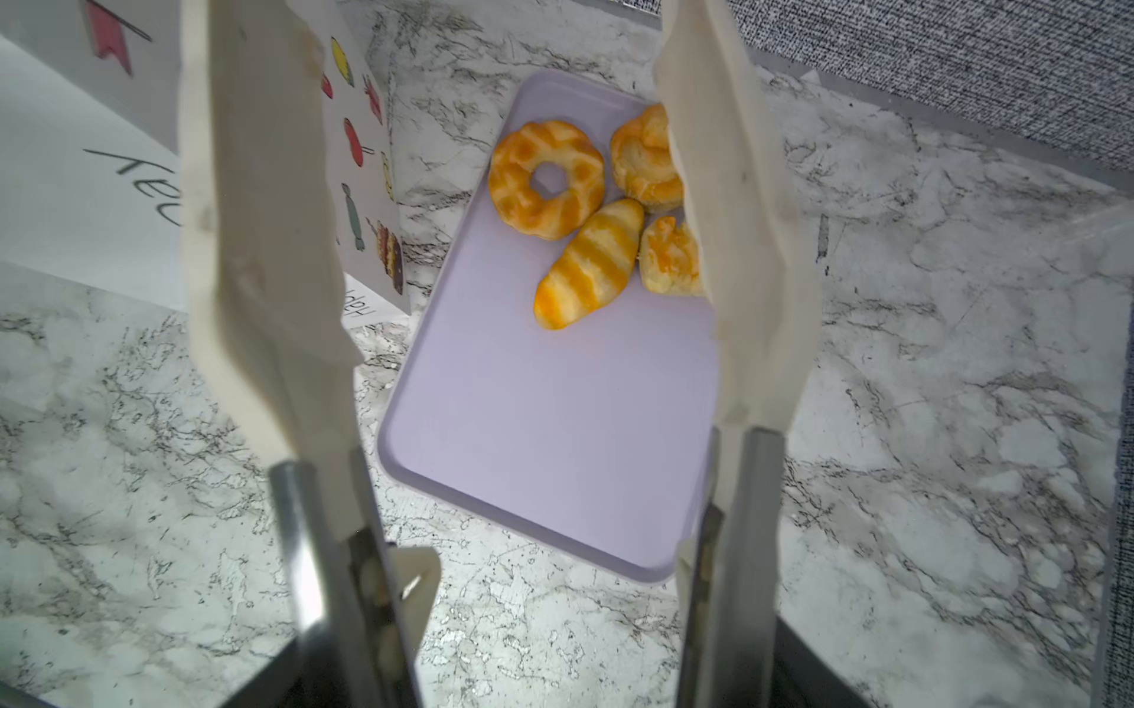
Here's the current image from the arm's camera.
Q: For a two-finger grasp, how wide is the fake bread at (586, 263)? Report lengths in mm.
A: Around 59 mm
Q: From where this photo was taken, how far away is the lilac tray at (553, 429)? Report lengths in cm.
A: Around 33.6 cm
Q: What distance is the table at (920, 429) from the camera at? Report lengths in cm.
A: Around 34.6 cm
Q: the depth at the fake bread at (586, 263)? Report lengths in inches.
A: Around 12.8 in
